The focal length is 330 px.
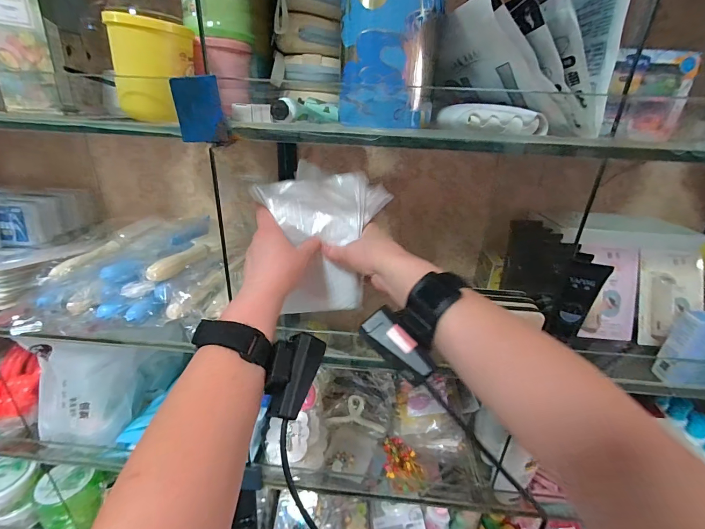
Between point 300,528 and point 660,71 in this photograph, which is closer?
point 660,71

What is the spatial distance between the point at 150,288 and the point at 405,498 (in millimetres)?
467

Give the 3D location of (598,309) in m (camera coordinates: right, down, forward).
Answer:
(0.329, 0.061, 0.446)

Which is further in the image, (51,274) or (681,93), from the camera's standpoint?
(51,274)

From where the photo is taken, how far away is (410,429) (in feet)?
1.833

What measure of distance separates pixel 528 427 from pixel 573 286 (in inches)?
7.54

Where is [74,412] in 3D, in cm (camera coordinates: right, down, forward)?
(-39.8, 21.1, 47.8)

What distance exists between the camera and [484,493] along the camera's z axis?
518 millimetres

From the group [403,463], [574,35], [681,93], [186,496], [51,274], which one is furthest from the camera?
[403,463]

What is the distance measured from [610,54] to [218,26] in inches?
15.33

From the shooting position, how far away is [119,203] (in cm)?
62.4

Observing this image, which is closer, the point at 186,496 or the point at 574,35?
the point at 186,496

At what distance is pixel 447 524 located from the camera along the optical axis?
2.135 ft

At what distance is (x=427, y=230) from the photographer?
0.604 m

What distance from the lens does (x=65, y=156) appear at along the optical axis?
63.4 centimetres

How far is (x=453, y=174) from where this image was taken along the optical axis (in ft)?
1.826

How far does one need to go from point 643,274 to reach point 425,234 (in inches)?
12.27

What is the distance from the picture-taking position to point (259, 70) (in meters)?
0.432

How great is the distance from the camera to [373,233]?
370 millimetres

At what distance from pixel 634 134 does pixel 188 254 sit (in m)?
0.557

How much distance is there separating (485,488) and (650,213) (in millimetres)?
535

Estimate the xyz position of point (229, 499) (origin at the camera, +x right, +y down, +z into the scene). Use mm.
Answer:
(-75, 142, 203)

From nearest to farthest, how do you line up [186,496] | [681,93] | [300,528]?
[186,496] < [681,93] < [300,528]
